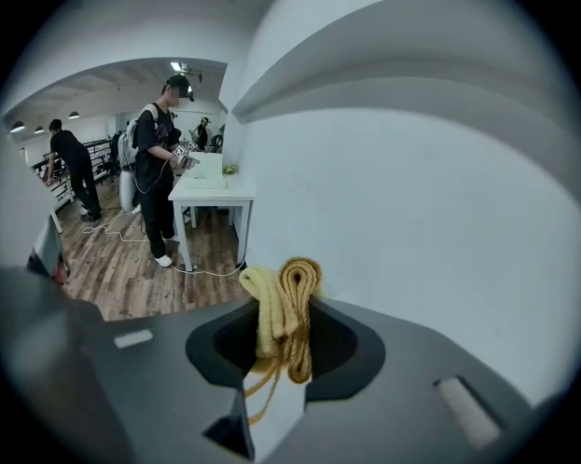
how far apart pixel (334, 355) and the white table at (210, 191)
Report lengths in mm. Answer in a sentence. The vector from pixel (334, 355) to the white table at (210, 191) has a length of 1191 mm.
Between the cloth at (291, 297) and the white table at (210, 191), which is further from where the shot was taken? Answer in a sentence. For the white table at (210, 191) versus the cloth at (291, 297), the deeper object is the white table.
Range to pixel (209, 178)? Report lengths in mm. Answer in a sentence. In this image, the depth of pixel (209, 178) is roughly 1156 mm.
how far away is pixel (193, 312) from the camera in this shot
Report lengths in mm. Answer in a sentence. Relative to the camera, pixel (193, 312) sits at a depth of 64 mm.
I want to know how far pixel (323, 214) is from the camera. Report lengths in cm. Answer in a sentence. The distance from the camera to pixel (323, 214) is 45.9 cm.
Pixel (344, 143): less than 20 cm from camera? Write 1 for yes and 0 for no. 0
